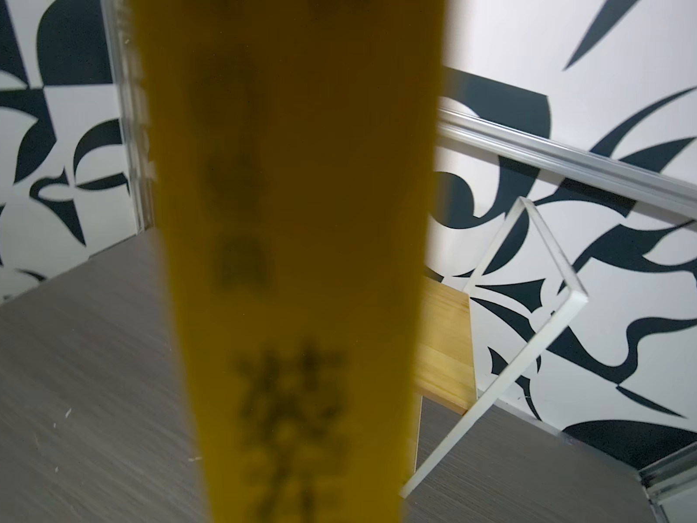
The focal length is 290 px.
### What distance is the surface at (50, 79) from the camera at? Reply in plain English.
About 0.445 metres from the camera.

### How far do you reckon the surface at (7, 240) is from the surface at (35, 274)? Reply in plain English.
Roughly 0.090 metres.

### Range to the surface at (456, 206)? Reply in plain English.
0.511 metres from the camera.

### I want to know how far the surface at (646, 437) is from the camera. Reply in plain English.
Close to 0.588 metres.

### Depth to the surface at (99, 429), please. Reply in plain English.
Looks like 0.355 metres.

